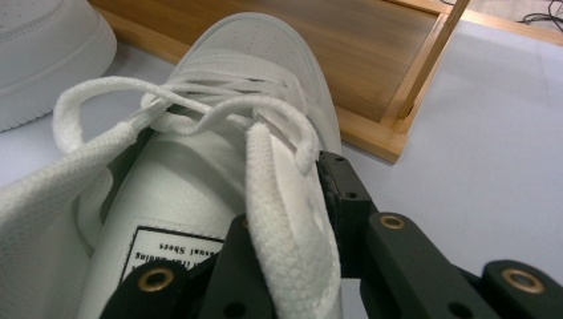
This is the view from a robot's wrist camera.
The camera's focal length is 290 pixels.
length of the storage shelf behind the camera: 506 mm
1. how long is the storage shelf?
the storage shelf is 506 mm long.
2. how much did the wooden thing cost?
can't tell from a photo
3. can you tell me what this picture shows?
a close-up of a white lace-up shoe with a black gripper at its laces, next to part of another white shoe and a brown wooden tray or box on a pale surface.
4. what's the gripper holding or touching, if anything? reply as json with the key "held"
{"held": "white shoelace"}
5. Measure the point @ 292,219 to pixel 130,226, straight line. I need it in centimeters. Number only.
5.6
6. From this vantage point, how far off is pixel 319,40, in centimeters? Number only.
26.7
7. If you measured from the camera, would pixel 130,226 or the point @ 292,219 be closer?
point @ 292,219
